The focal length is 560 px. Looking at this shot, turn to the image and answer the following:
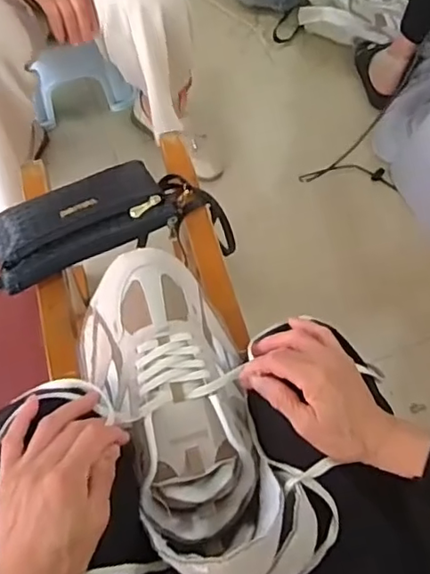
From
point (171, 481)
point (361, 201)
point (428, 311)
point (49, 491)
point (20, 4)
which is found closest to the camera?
point (49, 491)

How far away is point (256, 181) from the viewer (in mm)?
1154

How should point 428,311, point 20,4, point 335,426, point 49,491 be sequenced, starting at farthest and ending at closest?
1. point 428,311
2. point 20,4
3. point 335,426
4. point 49,491

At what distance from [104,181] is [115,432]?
0.343 metres

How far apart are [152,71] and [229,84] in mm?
541

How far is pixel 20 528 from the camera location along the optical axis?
1.380 ft

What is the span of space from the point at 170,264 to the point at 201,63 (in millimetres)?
901

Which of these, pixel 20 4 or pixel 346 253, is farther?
pixel 346 253

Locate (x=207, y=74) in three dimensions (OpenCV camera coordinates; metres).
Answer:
(-0.017, -0.508, 1.301)

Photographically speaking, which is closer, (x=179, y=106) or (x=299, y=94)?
(x=179, y=106)

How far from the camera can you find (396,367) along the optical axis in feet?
3.116

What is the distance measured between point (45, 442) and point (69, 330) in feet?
0.671

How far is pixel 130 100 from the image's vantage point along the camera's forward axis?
47.33 inches

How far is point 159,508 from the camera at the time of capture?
1.706 ft

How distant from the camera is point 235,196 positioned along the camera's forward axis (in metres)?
1.123

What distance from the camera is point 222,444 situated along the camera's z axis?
528 mm

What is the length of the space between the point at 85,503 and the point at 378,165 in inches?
36.68

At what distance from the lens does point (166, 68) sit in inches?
32.45

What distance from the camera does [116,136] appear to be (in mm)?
1194

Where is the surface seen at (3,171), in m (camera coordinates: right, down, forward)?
(-0.318, -0.175, 0.844)

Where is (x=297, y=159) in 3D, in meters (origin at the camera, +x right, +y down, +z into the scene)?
(0.178, -0.274, 1.183)

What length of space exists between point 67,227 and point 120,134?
0.614 m
